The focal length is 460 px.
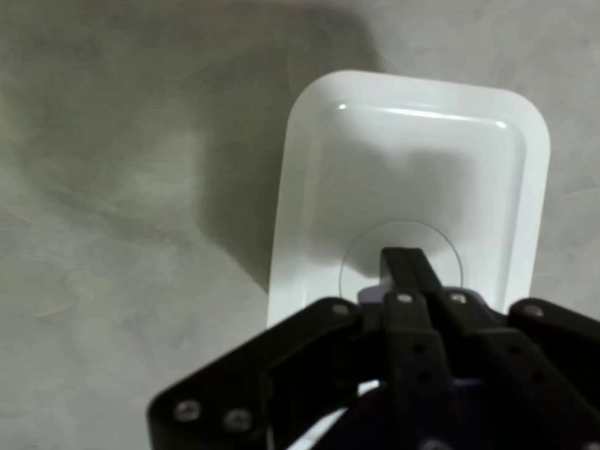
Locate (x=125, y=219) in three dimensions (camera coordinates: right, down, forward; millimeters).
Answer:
(-127, -4, 345)

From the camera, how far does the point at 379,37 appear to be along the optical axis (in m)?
0.326

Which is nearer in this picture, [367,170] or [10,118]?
[367,170]

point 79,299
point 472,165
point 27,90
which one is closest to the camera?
point 472,165

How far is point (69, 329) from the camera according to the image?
0.356 m

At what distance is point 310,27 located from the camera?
0.324 metres

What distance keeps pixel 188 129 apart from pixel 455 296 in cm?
25.8

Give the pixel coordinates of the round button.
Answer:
(401, 235)

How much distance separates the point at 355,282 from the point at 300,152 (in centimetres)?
5.6

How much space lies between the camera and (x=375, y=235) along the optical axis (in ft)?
0.591

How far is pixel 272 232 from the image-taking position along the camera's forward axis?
0.347 meters

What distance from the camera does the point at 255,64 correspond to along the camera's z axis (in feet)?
1.076

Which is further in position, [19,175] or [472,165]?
[19,175]

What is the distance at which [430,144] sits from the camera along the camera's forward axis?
173 mm

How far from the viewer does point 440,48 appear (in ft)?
1.075

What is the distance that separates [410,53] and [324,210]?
0.203m

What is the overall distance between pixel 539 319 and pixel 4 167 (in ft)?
1.169

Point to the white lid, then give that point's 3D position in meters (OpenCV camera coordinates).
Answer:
[407, 175], at (0.042, -0.019, 0.175)

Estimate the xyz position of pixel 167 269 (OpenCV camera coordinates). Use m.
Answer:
(-0.099, 0.033, 0.351)
